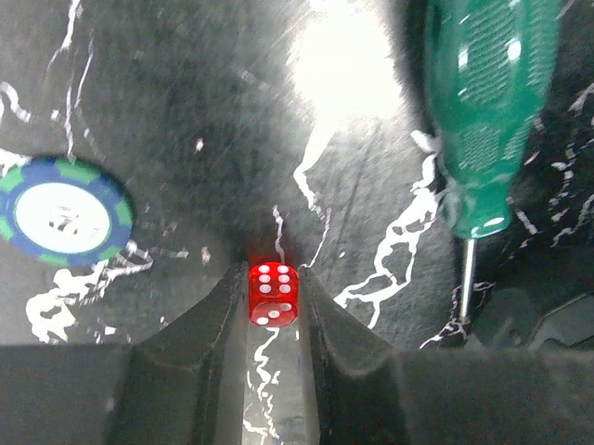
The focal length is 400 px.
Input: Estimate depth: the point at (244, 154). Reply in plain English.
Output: In camera coordinates, the point at (244, 154) has a depth of 0.119 m.
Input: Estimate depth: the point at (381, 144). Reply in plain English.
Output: In camera coordinates, the point at (381, 144) has a depth of 0.125 m.
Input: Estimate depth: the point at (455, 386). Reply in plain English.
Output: In camera coordinates, the point at (455, 386) has a depth of 0.032 m.
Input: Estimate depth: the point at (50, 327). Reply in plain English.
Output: In camera coordinates, the point at (50, 327) has a depth of 0.152 m.
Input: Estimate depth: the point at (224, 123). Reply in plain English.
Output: In camera coordinates, the point at (224, 123) has a depth of 0.112 m.
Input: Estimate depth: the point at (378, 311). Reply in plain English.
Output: In camera coordinates, the point at (378, 311) has a depth of 0.181 m.
